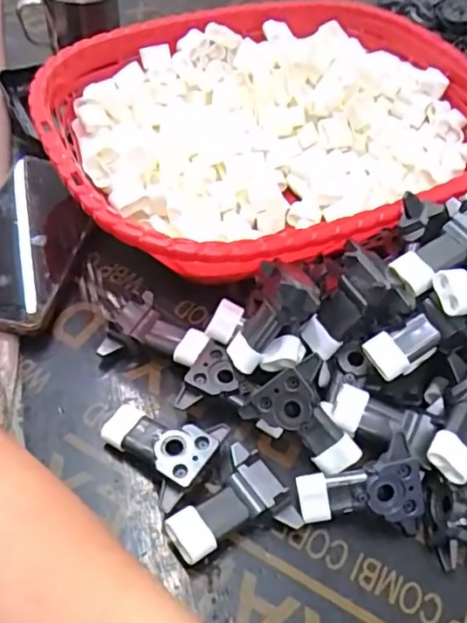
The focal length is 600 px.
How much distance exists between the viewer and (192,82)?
1.630 ft

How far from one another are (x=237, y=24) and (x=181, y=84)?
0.078m

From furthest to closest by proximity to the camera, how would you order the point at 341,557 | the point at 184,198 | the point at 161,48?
the point at 161,48 > the point at 184,198 > the point at 341,557

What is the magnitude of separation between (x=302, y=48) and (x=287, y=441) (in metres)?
0.343

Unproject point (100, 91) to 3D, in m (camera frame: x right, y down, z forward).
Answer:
(-0.101, -0.168, 0.460)

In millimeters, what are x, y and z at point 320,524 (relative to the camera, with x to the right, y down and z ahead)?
(49, 119, 332)

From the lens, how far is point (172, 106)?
1.594 feet

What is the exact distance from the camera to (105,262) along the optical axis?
441mm

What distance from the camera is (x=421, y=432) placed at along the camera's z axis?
34.6cm

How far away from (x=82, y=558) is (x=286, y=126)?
37.6 cm

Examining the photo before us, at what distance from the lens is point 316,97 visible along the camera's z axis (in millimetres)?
510

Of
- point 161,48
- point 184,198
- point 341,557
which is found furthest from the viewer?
point 161,48

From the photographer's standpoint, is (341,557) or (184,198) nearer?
(341,557)

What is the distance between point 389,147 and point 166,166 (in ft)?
0.625

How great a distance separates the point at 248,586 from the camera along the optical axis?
311 millimetres

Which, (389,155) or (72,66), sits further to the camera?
(389,155)

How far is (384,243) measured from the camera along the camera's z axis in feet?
1.298

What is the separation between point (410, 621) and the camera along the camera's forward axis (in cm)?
30.5

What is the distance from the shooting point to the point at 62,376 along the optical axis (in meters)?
0.382

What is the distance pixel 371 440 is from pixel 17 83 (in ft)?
1.451

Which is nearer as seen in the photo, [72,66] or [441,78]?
[72,66]

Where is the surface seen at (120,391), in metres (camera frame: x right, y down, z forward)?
(-0.071, 0.050, 0.379)

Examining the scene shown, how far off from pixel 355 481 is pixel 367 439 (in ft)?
0.104
